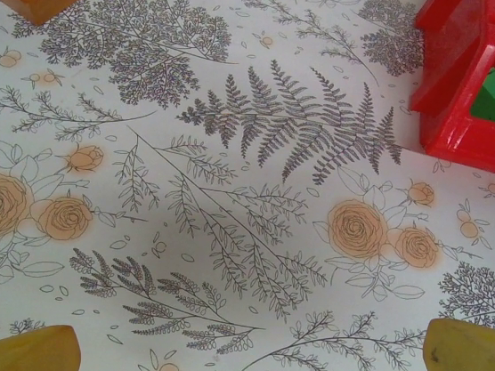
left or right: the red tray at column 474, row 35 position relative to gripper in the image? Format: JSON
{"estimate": "right"}
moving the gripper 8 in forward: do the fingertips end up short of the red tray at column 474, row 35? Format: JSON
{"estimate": false}
